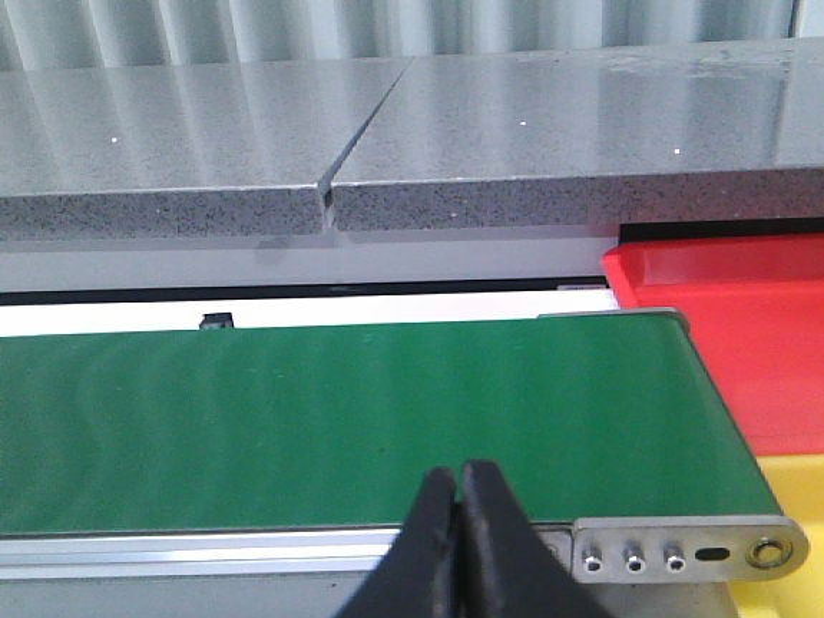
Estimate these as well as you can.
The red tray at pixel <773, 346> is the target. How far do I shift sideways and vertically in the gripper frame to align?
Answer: You'd move 20.7 centimeters right and 10.7 centimeters down.
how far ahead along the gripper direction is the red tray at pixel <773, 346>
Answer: 34.3 centimeters forward.
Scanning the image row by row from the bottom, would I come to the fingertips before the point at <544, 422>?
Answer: Yes.
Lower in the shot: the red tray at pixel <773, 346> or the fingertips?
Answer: The fingertips are lower in the shot.
